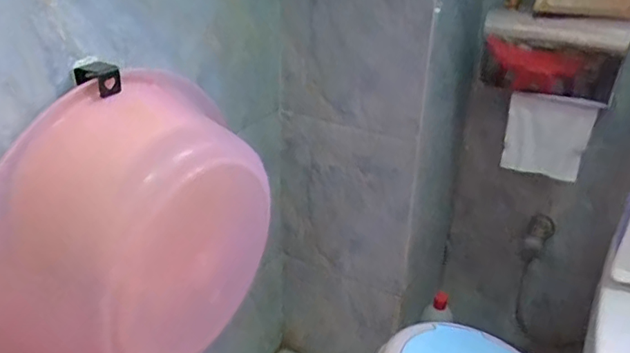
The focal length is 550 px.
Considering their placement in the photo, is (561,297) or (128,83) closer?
(128,83)

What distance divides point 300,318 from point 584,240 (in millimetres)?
582

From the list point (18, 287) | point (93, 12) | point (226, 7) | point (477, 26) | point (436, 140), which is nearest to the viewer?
point (18, 287)

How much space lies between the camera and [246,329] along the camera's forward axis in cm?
104.2

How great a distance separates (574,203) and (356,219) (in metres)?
0.41

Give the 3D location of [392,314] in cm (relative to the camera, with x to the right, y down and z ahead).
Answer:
(14.6, 26.1, 103.3)

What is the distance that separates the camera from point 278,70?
0.94 m

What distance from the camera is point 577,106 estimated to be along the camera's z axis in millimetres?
860

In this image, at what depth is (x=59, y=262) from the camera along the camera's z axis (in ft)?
1.72

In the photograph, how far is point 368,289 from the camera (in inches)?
40.01

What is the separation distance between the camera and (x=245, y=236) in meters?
0.67

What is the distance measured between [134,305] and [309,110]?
50.1 centimetres

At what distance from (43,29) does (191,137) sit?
18.2 cm

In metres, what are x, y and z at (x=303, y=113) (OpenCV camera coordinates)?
(-0.020, -0.111, 0.960)

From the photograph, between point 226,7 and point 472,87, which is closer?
point 226,7

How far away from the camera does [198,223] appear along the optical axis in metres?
0.62

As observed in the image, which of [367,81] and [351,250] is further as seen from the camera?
[351,250]

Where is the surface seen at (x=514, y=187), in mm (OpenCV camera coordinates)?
(383, 22, 1050)

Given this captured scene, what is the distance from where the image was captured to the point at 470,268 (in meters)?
1.15

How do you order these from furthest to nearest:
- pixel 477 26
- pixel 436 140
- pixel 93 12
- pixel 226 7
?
1. pixel 436 140
2. pixel 477 26
3. pixel 226 7
4. pixel 93 12

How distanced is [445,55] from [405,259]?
1.194 feet

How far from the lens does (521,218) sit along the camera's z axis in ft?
3.56

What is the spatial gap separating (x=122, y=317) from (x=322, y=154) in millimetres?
501
